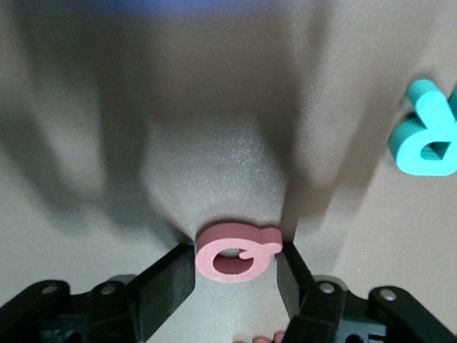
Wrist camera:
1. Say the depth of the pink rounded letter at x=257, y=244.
Close to 0.138 m.
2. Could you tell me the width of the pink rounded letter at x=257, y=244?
Approximately 0.032 m.
